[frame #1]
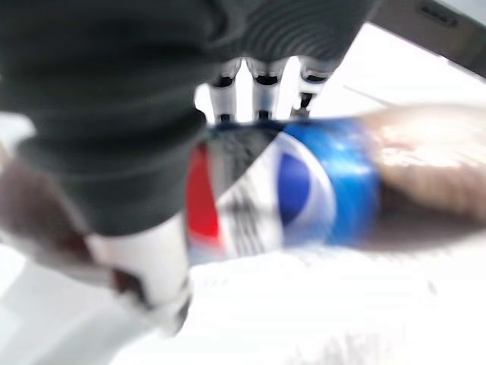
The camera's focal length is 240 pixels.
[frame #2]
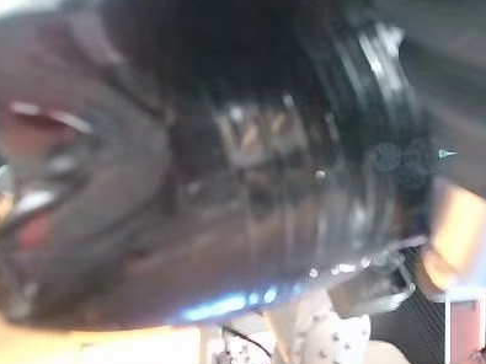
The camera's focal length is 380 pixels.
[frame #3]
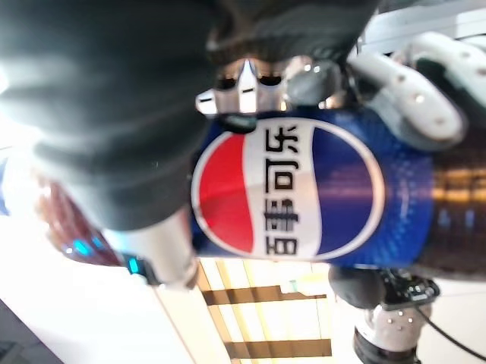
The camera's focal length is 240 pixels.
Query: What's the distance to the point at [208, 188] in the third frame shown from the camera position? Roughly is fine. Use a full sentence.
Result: The distance between the lens and the point at [208, 188] in the third frame shown is 9 cm.
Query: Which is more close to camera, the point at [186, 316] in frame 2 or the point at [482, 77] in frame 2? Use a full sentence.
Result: The point at [186, 316] in frame 2 and the point at [482, 77] in frame 2 differ in depth, and the closer of them is the point at [482, 77] in frame 2.
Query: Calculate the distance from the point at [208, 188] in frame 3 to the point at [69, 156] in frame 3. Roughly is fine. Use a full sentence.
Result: The segment joining the point at [208, 188] in frame 3 and the point at [69, 156] in frame 3 has a length of 5 cm.
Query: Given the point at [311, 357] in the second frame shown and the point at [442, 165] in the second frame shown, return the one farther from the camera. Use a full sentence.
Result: Between the point at [311, 357] in the second frame shown and the point at [442, 165] in the second frame shown, the object deeper in the scene is the point at [311, 357] in the second frame shown.
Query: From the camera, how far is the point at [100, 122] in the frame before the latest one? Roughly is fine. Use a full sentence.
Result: The camera sees the point at [100, 122] in the frame before the latest one at a depth of 8 cm.
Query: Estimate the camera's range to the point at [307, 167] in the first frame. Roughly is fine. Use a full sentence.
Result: The camera is separated from the point at [307, 167] in the first frame by 9 cm.
